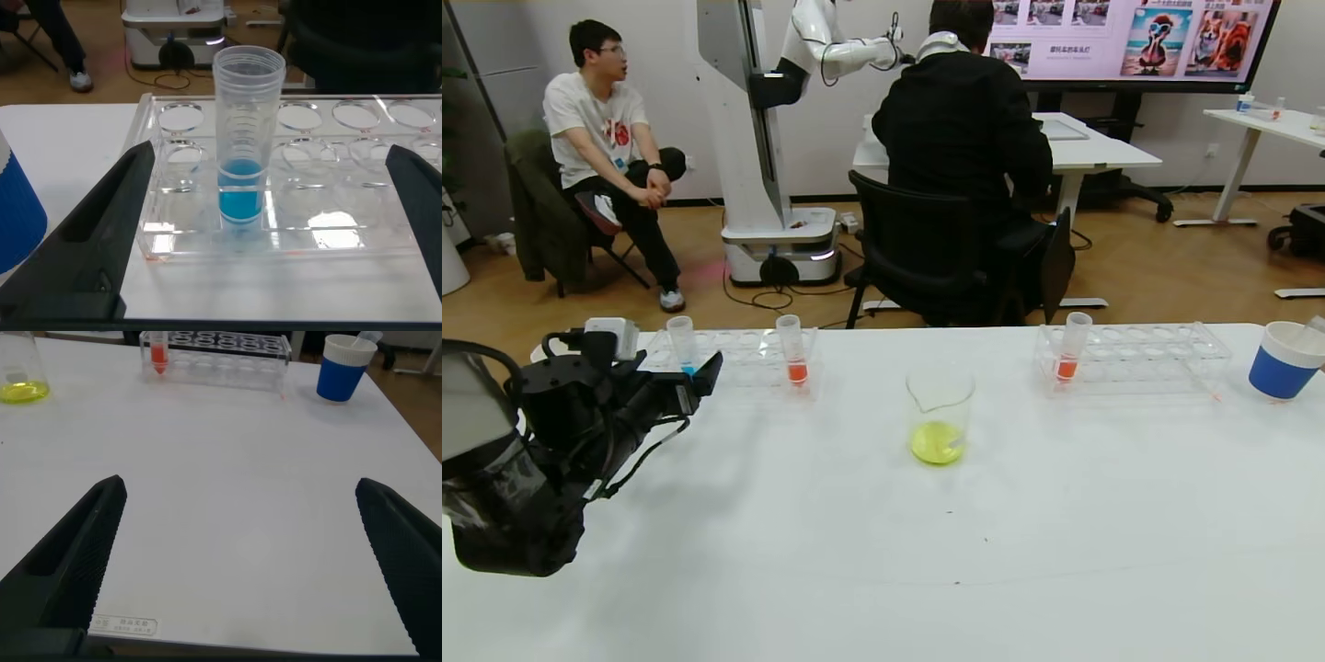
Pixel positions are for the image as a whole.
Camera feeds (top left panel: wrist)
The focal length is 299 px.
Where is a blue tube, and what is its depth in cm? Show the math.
Pixel: (245, 138)
Edge pixels: (215, 137), (271, 137)
Size in pixels = 271 - 215 = 56 px
Real size ~ 2.6 cm
Distance from the camera = focal length * real size / size in pixels = 299 * 2.6 / 56 = 13.9 cm
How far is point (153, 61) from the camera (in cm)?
174.5
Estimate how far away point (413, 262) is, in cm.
19.1
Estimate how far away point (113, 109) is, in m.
0.299
